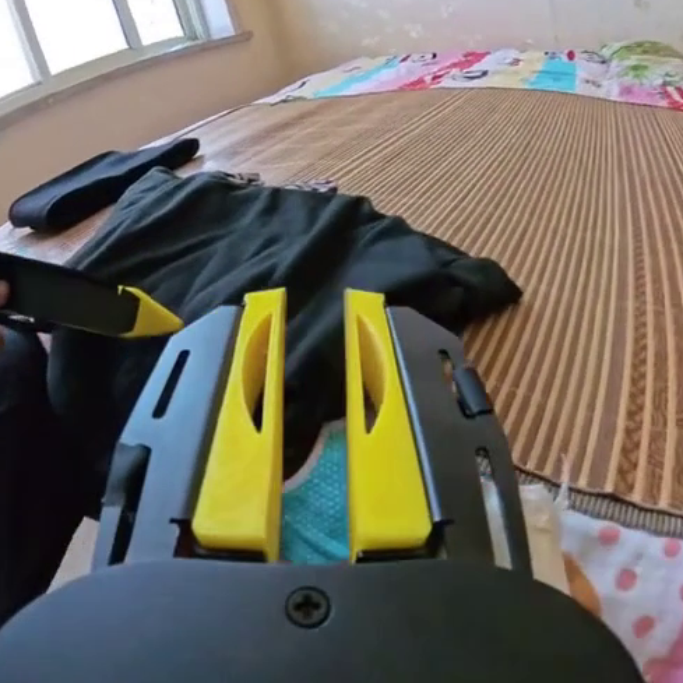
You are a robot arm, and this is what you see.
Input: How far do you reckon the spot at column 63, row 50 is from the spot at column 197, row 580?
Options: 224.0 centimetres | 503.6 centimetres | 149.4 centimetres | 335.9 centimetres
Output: 224.0 centimetres
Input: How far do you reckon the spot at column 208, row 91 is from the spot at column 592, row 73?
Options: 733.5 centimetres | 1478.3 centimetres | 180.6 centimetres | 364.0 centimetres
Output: 180.6 centimetres
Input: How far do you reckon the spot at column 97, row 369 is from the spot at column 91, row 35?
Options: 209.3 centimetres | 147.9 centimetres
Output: 209.3 centimetres
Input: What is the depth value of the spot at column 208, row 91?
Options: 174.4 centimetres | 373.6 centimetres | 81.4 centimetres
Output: 174.4 centimetres
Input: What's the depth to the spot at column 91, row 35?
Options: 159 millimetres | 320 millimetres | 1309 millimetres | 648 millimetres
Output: 1309 millimetres
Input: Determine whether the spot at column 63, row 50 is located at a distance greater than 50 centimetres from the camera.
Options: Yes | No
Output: Yes
